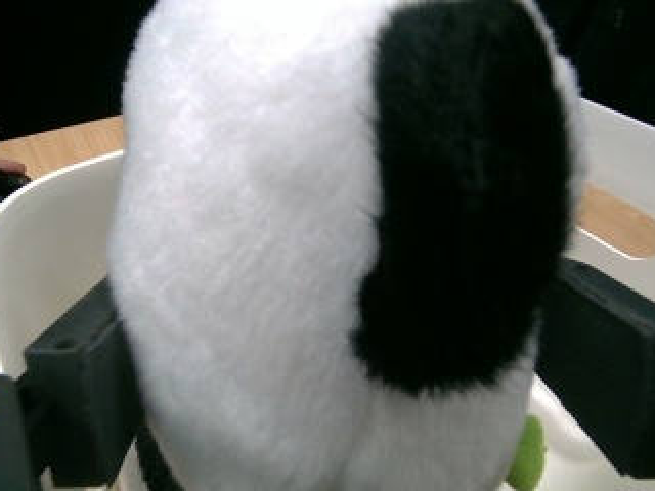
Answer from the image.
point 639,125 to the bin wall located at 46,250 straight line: 10.0 in
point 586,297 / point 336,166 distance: 1.9 in
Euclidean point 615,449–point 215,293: 2.6 in
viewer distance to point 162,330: 2.9 in
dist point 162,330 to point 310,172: 1.4 in
